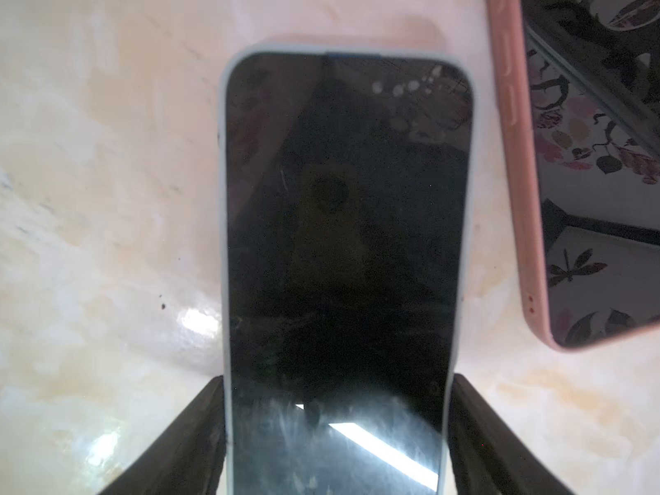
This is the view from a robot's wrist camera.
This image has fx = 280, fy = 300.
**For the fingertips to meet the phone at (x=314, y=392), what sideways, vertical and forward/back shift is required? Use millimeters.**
6 millimetres left / 10 millimetres up / 7 millimetres back

